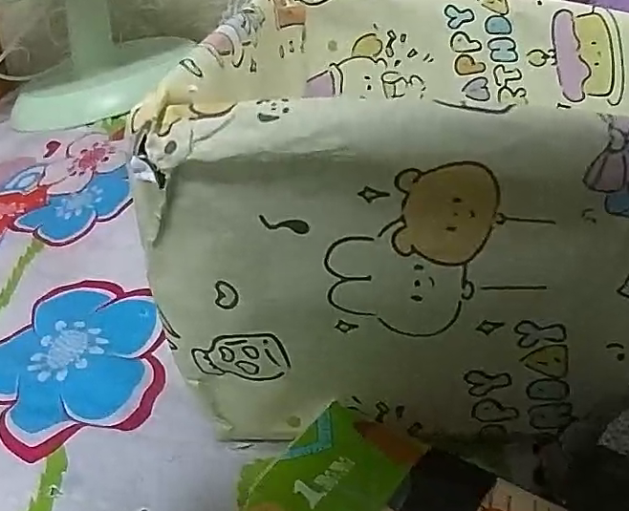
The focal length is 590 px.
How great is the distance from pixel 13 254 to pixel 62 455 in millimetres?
135

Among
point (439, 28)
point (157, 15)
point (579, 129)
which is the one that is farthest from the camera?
point (157, 15)

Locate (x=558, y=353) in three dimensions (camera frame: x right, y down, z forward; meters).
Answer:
(0.056, 0.021, 0.125)

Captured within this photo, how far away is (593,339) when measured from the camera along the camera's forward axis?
0.397ft

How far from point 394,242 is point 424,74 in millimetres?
144

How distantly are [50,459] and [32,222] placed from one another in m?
0.161

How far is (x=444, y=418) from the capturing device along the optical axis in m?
0.143

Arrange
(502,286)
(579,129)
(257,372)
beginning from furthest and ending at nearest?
(257,372)
(502,286)
(579,129)

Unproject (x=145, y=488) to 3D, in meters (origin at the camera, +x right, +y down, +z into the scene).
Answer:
(-0.049, 0.062, 0.149)

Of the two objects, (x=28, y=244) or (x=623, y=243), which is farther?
(x=28, y=244)

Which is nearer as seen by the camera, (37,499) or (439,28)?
(37,499)

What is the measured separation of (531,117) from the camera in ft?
0.309

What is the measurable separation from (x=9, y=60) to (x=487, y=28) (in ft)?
1.662

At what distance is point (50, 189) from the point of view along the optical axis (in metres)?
0.312

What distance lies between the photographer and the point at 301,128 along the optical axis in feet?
0.330

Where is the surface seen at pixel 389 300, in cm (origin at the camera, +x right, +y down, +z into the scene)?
(1.5, 0.9, 12.1)

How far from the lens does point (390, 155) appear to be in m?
0.100

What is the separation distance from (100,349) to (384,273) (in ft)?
0.406

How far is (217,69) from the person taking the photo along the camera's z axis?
0.150 metres

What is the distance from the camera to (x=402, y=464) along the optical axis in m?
0.119

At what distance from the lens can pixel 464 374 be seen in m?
0.132

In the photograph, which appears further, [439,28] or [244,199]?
[439,28]
